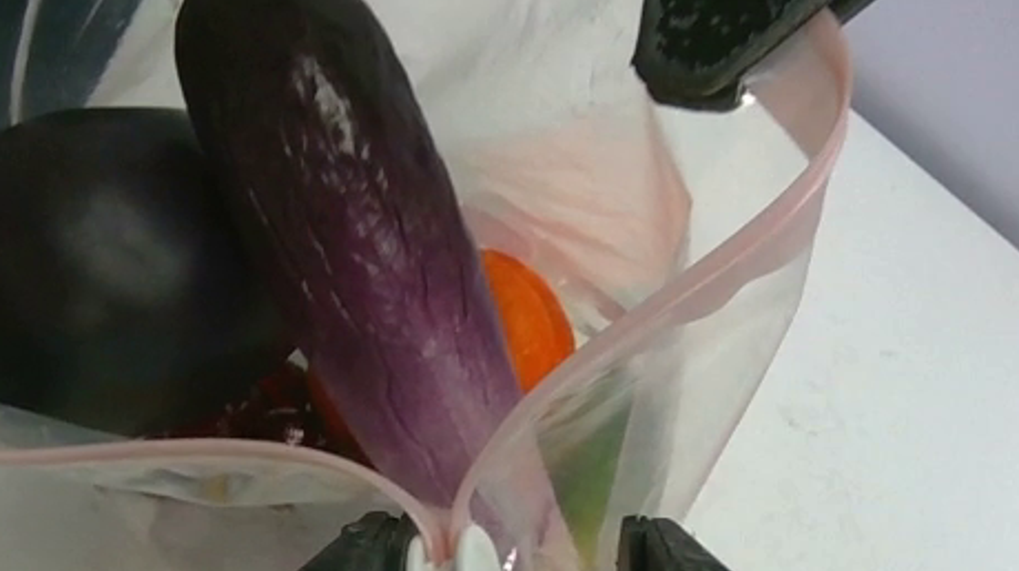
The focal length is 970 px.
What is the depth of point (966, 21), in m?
0.67
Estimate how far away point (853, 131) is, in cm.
72.7
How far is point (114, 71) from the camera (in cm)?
38.8
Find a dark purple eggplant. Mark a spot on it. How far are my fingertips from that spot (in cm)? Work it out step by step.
Where the fingertips would meet: at (516, 541), depth ≈ 14.9 cm
Dark purple eggplant: at (297, 91), depth ≈ 16.2 cm
Ahead = object depth − fingertip depth = 16.2 − 14.9 = 1.3 cm
Right of the fingertips ≈ -3.7 cm
Down from the fingertips ≈ -7.4 cm
Straight-line distance = √(ahead² + right² + down²) = √(1.3² + (-3.7)² + (-7.4)²) = 8.4 cm
